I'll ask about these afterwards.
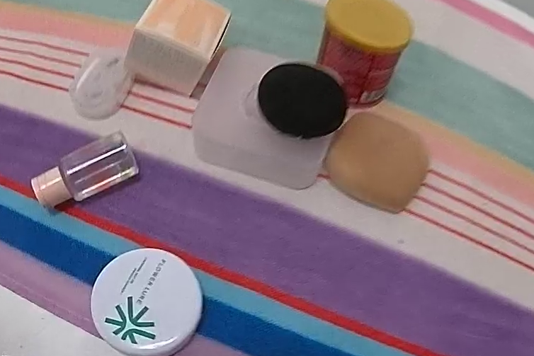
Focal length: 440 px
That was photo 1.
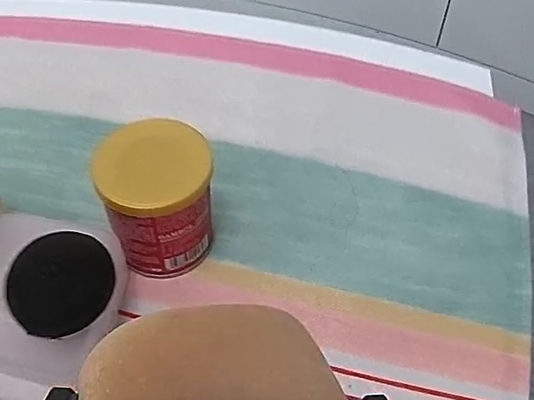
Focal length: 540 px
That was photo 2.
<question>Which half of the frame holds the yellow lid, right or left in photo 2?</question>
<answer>left</answer>
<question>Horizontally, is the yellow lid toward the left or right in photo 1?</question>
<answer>right</answer>
